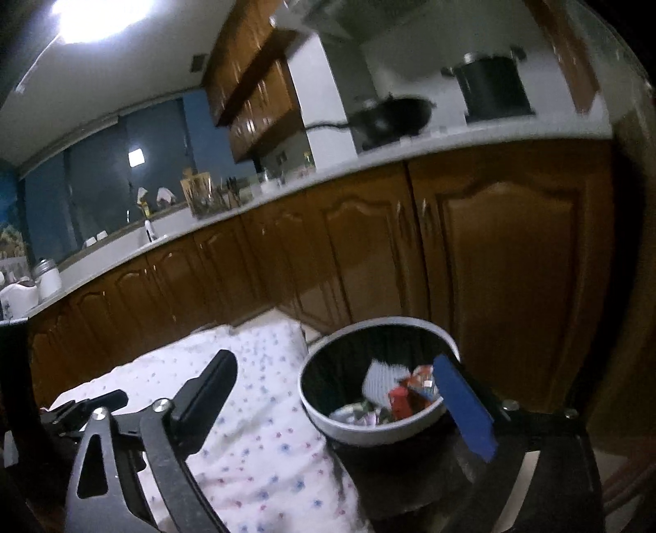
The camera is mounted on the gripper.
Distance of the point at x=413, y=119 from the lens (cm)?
68.9 cm.

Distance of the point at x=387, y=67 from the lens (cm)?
87.8 cm.

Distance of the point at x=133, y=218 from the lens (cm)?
159.8 cm.

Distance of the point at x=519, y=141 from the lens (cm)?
29.4 cm.

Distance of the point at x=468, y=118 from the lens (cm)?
49.6 cm.

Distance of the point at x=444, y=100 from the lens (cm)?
77.8 cm.

